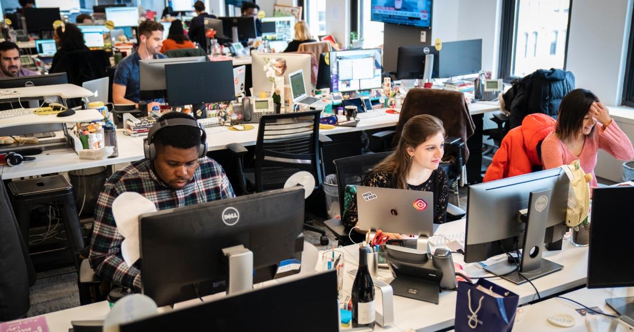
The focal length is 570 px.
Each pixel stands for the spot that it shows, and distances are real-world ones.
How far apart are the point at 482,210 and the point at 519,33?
15.0 feet

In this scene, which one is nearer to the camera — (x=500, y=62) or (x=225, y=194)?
(x=225, y=194)

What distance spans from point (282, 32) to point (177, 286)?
7.92 metres

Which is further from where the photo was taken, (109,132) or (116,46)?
(116,46)

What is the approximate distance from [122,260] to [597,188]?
160 centimetres

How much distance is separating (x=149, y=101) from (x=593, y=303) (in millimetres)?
3768

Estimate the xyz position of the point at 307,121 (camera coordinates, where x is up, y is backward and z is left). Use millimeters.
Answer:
(288, -3705, 60)

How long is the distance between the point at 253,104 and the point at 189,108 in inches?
21.6

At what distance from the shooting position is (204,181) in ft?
7.54

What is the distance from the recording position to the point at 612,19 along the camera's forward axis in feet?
15.8

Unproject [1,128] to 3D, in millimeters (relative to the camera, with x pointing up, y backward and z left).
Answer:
(213, -3238, 1778)

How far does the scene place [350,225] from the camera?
2611 millimetres

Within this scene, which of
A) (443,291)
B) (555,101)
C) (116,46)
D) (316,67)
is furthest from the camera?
(116,46)

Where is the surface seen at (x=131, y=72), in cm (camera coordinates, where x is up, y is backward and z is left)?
(79, -485, 156)

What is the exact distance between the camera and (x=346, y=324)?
1811 millimetres

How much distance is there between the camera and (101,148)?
11.3 feet

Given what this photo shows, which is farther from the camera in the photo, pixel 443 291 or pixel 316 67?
pixel 316 67

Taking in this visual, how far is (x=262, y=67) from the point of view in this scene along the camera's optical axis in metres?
4.66

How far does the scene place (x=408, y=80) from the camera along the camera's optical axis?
5543 mm

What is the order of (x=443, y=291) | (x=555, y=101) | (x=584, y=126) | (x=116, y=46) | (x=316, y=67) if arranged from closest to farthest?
(x=443, y=291)
(x=584, y=126)
(x=555, y=101)
(x=316, y=67)
(x=116, y=46)

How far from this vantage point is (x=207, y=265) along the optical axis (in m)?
1.55

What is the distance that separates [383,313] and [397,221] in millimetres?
477

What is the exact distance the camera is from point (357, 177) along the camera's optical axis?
2.84 meters
